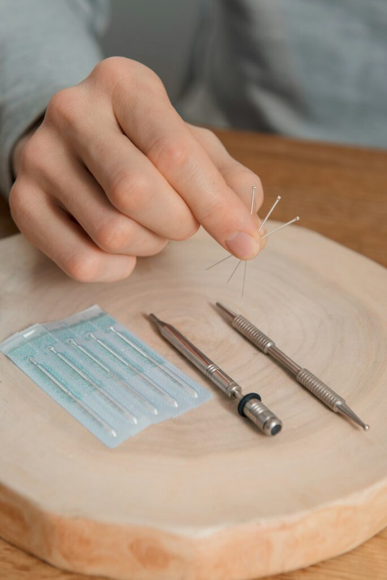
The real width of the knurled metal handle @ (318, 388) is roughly 0.7 cm.
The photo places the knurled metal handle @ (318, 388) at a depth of 39.1 cm.
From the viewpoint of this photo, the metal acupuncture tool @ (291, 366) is 40.7 cm away.
